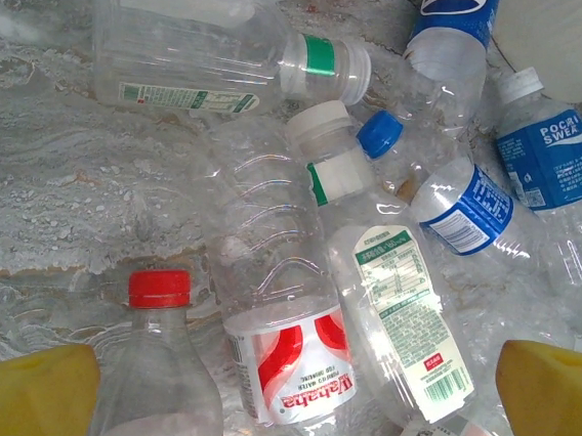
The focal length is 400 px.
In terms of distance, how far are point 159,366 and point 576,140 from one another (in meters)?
0.336

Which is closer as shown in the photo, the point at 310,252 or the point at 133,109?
the point at 310,252

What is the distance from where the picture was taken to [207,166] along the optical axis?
229 millimetres

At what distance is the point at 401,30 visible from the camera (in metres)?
0.332

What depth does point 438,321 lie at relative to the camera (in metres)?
0.244

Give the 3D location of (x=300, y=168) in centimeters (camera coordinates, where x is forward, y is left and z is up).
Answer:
(22.2, -0.5, 2.7)

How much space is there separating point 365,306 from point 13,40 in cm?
24.7

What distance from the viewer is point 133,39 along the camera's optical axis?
0.193m

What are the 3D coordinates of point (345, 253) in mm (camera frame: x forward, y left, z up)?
(231, -31, -20)

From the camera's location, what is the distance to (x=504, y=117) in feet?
1.128

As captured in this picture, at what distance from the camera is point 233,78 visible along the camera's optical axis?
0.219 m

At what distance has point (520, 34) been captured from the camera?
343mm

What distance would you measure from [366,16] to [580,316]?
1.119ft

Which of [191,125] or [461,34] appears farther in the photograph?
[461,34]

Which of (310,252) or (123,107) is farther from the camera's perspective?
(123,107)

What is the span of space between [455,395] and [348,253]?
106 mm

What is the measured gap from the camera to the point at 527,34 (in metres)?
0.337
